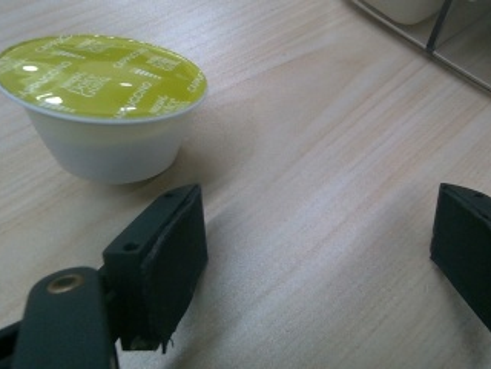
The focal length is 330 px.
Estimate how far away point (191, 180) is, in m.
0.123
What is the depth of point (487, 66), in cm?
15.0
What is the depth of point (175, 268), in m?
0.075
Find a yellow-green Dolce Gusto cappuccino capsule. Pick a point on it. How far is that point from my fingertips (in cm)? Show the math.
Where the fingertips would meet: at (315, 206), depth ≈ 11.4 cm
Yellow-green Dolce Gusto cappuccino capsule: at (105, 88), depth ≈ 9.2 cm
Forward = object depth − fingertip depth = 9.2 − 11.4 = -2.2 cm
Right of the fingertips ≈ -6.0 cm
Down from the fingertips ≈ -3.4 cm
Distance = √(forward² + right² + down²) = √((-2.2)² + (-6.0)² + (-3.4)²) = 7.2 cm
